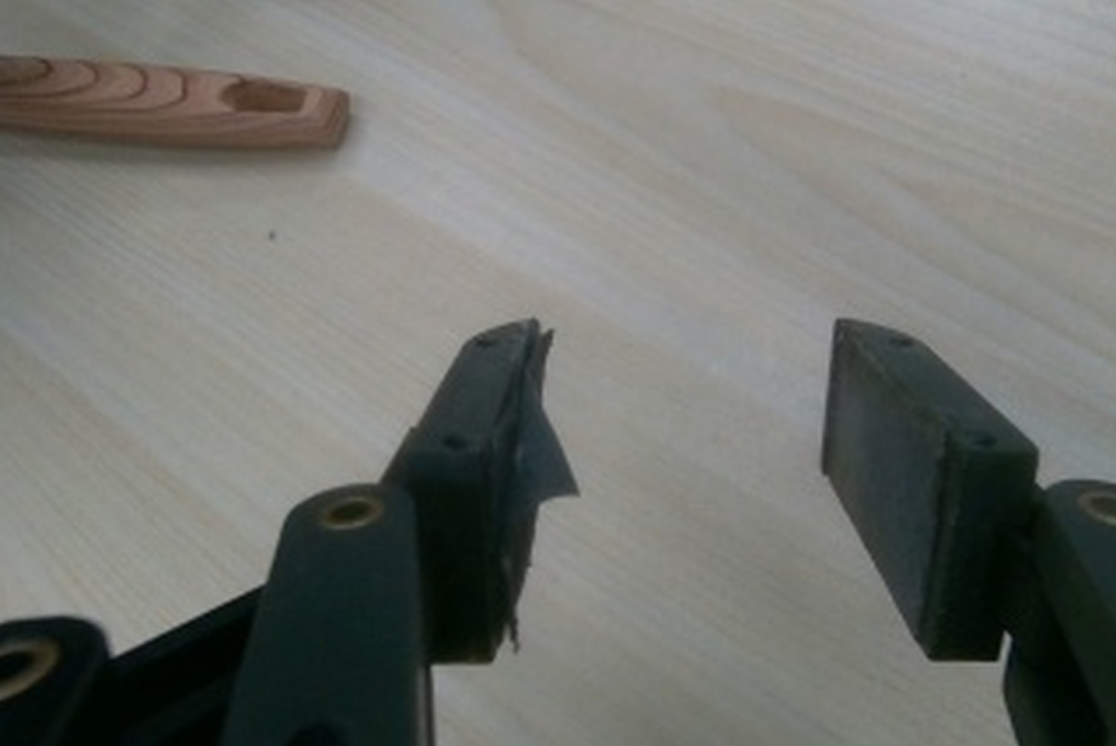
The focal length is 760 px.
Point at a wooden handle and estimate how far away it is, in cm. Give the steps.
Pixel: (120, 103)
Edge pixels: (126, 142), (132, 65)
Size in pixels = sqrt((132 - 126)**2 + (142 - 65)**2) = 77 px
Real size ~ 2.0 cm
Depth = focal length * real size / size in pixels = 760 * 2.0 / 77 = 19.7 cm
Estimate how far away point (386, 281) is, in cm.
18.7
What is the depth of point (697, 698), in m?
0.144
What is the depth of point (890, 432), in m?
0.085
